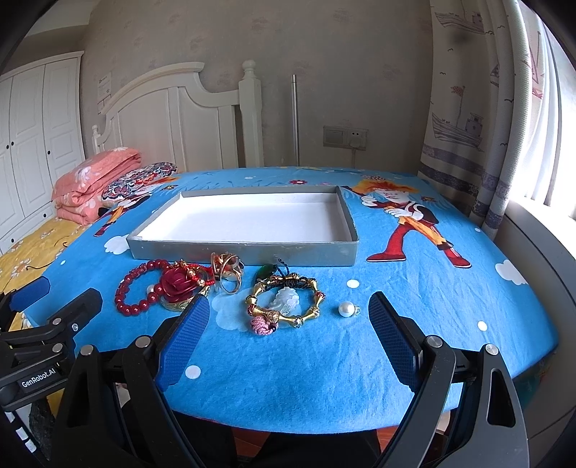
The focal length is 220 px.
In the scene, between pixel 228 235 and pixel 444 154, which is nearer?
pixel 228 235

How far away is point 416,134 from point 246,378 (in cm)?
93.4

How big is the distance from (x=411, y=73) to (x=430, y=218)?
690 millimetres

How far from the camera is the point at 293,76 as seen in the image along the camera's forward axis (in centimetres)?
66.4

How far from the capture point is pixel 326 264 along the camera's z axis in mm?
234

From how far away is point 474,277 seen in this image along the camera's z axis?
0.650ft

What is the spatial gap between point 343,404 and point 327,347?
0.049 metres

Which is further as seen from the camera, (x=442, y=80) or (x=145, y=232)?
(x=442, y=80)

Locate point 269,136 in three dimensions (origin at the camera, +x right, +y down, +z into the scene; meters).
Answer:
(-0.086, -0.439, 0.893)

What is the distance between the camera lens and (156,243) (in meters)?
0.234

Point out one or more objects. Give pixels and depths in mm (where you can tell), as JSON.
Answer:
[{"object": "red bead bracelet", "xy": [129, 309]}, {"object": "round table", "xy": [431, 306], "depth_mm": 176}, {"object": "shallow grey tray", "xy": [245, 251], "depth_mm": 229}, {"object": "red rose ornament", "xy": [176, 286], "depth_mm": 189}, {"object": "gold bamboo-style bangle", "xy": [288, 302]}]

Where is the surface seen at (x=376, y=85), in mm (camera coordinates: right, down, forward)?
(334, -588, 659)

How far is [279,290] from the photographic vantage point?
19.6 cm

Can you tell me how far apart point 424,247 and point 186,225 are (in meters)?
0.350

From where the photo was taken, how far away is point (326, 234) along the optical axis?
0.947ft

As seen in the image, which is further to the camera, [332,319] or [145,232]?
[145,232]

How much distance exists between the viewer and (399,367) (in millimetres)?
69

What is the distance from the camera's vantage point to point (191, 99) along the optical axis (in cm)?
83.7
